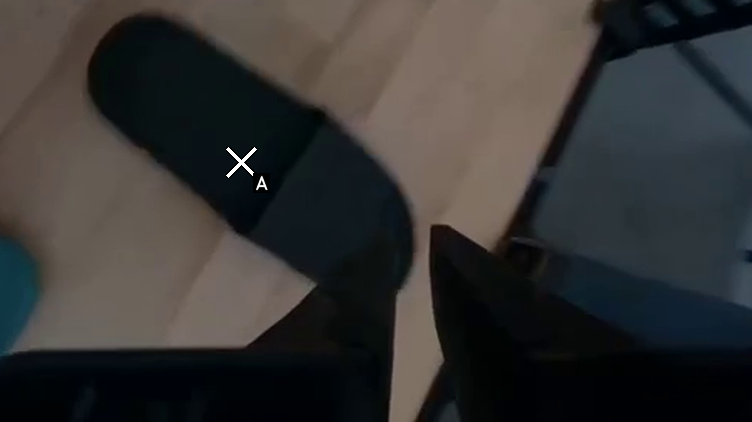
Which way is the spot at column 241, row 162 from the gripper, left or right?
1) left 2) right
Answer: 1
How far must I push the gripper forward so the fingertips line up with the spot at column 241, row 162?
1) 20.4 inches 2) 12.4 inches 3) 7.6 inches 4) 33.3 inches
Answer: 3
